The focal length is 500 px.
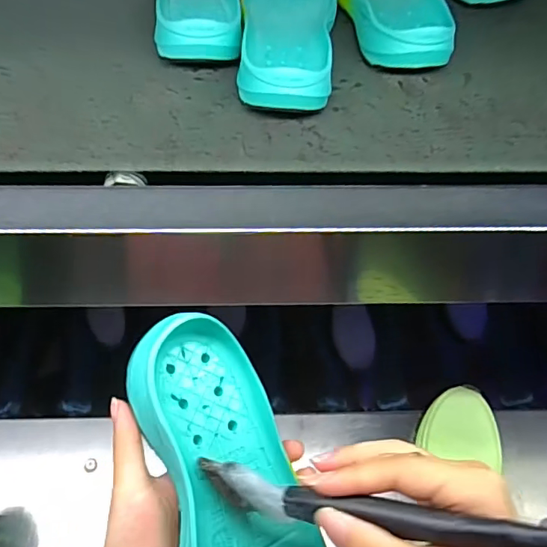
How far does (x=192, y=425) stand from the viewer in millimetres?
288

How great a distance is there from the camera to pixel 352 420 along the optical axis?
27.75 inches

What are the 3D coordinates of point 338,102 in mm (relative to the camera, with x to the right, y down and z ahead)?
(52, -139, 420)

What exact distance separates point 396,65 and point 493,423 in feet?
1.562

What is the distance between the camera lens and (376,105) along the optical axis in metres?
0.421

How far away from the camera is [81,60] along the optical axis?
0.426 meters

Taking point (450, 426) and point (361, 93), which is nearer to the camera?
point (361, 93)

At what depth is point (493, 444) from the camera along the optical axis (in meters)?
0.661

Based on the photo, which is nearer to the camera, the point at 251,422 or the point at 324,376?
the point at 251,422

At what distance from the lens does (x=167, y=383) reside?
0.290 m

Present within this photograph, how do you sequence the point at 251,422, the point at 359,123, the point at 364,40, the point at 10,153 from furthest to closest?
the point at 364,40
the point at 359,123
the point at 10,153
the point at 251,422

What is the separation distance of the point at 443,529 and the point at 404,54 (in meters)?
0.361

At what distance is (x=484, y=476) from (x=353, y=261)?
586 millimetres

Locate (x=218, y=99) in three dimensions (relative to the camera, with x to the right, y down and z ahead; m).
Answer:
(-0.045, -0.140, 0.408)

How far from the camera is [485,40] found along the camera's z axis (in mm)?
495

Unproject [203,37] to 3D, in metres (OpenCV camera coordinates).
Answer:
(-0.056, -0.186, 0.400)

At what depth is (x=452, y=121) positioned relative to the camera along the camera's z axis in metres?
0.422

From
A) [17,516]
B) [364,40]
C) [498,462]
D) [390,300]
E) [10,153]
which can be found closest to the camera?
[10,153]

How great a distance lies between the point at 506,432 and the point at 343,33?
1.982 feet

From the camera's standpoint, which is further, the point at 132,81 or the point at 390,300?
the point at 390,300

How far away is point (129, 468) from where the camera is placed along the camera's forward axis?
0.876ft

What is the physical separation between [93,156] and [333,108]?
193mm

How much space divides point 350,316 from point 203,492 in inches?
21.82
